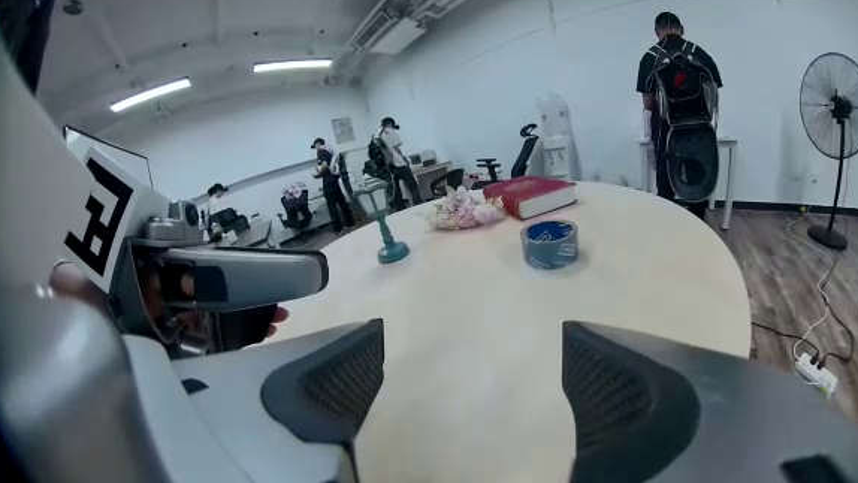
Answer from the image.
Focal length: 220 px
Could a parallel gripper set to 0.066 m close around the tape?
no

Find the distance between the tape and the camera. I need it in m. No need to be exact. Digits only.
0.32

